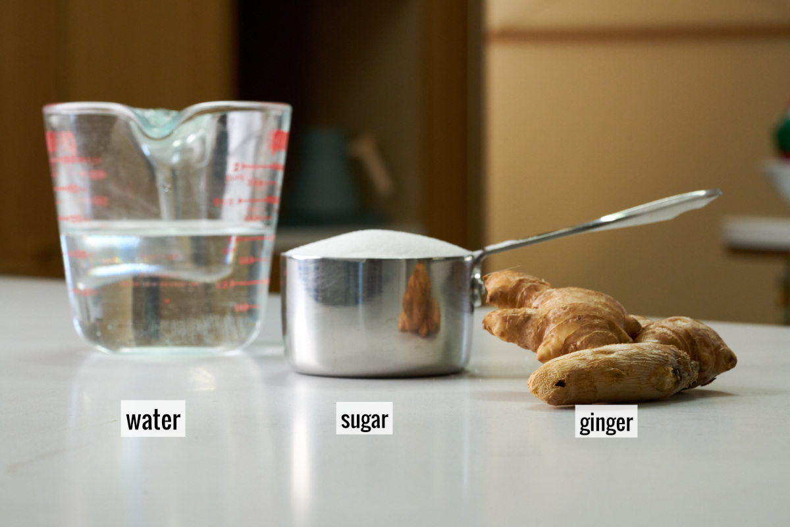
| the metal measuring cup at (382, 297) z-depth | 61.3 centimeters |
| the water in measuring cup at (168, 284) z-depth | 67.5 centimeters |
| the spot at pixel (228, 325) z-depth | 68.8 centimeters |
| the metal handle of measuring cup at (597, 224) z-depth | 60.4 centimeters |
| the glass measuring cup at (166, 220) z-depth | 68.3 centimeters |
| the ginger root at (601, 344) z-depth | 58.1 centimeters |
